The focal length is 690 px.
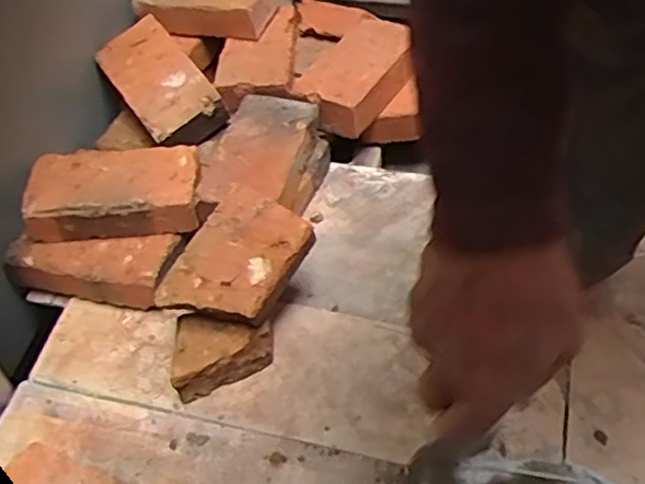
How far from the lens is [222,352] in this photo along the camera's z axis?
2.189 ft

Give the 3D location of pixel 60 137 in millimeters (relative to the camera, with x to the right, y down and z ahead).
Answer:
(-324, -129, 850)

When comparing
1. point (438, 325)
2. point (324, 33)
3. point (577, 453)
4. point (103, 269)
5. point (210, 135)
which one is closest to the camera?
point (438, 325)

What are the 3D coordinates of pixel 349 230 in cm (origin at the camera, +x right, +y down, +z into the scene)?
(3.3, -1.4, 83.8)

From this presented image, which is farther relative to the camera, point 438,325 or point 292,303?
point 292,303

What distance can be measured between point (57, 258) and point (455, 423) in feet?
1.71

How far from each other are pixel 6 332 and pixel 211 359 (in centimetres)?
30.5

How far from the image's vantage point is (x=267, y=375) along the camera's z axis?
2.299ft

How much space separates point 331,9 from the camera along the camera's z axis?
3.295 ft

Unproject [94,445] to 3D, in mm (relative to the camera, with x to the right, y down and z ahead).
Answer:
(-220, 196, 662)

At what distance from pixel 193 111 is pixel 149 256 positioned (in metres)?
0.20

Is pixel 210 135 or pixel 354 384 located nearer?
pixel 354 384

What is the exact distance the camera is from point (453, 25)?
0.30 meters

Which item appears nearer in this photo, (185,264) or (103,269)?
(185,264)

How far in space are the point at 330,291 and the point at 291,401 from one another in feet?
0.46

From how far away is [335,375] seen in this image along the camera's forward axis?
700 millimetres

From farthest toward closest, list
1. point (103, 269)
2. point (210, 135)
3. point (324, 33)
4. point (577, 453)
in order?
point (324, 33), point (210, 135), point (103, 269), point (577, 453)

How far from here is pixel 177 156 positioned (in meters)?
0.79

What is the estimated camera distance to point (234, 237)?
2.211ft

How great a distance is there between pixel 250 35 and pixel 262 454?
55.9 cm

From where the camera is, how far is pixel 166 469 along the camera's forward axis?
0.65m

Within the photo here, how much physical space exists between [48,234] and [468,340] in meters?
0.56

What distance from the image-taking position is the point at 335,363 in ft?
2.32
